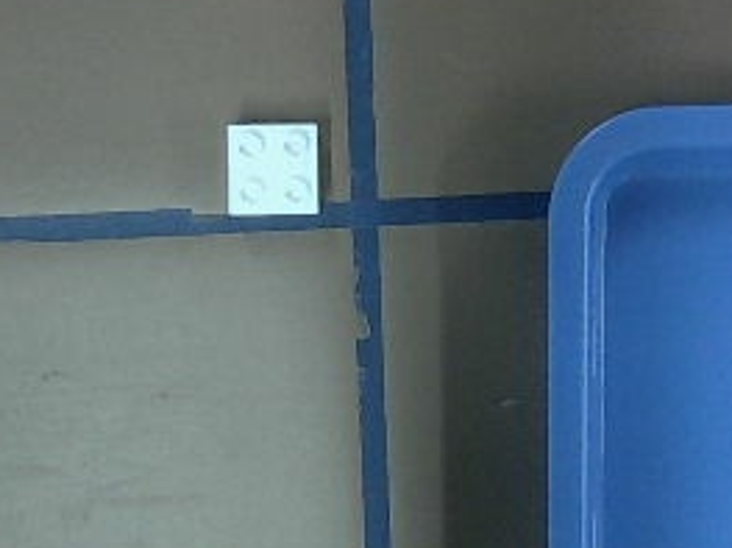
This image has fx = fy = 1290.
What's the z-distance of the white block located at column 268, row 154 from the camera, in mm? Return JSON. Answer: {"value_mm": 461}
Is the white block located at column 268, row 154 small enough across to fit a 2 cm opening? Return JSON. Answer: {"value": false}
